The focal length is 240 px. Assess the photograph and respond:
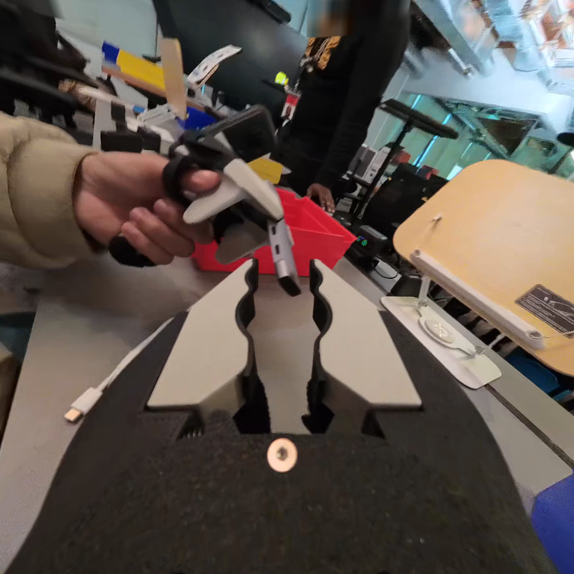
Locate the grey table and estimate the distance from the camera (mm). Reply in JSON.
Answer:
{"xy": [73, 326], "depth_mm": 236}

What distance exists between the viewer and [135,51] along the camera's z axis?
3410 mm

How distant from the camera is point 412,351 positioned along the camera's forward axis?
0.077 meters

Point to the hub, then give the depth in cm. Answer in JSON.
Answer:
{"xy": [283, 256], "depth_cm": 15.3}

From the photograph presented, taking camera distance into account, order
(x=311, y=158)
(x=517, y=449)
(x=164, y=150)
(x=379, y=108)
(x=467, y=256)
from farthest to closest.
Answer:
(x=311, y=158)
(x=379, y=108)
(x=164, y=150)
(x=467, y=256)
(x=517, y=449)

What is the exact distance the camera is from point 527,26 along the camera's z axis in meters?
2.898

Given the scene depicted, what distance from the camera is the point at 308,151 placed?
3.648 feet

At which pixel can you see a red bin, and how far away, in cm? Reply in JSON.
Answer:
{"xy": [310, 234], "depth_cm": 40.7}

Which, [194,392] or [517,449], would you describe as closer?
[194,392]

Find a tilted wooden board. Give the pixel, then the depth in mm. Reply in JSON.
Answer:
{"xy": [487, 247], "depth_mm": 398}

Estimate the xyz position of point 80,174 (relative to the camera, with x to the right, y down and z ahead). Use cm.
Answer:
(-17.6, -9.6, 20.7)

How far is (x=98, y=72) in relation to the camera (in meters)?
3.220

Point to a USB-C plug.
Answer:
(83,405)

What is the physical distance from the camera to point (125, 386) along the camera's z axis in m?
0.067

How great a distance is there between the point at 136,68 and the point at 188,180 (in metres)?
1.969

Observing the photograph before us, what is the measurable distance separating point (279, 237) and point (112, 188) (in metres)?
0.155

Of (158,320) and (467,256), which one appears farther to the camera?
(467,256)

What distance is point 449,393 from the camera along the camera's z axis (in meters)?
0.065

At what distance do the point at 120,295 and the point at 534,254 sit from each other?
57.0cm

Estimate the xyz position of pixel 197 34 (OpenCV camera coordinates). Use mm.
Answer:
(-1013, -2874, 2768)

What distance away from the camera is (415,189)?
1.967 m

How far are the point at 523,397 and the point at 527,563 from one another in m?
0.576
